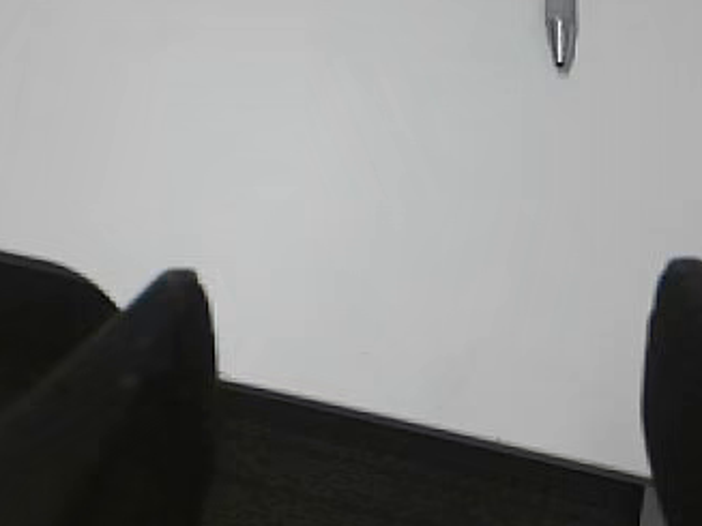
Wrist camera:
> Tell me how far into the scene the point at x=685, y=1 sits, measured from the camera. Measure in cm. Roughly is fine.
Around 36 centimeters.
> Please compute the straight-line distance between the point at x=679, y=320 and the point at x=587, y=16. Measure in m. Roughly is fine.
It's about 0.28 meters.
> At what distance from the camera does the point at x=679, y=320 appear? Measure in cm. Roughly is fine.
Roughly 11 centimeters from the viewpoint.
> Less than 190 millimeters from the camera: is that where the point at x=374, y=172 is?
No.
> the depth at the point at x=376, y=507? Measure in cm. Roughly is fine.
The point at x=376, y=507 sits about 104 centimeters away.
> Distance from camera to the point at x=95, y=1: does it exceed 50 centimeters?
No.
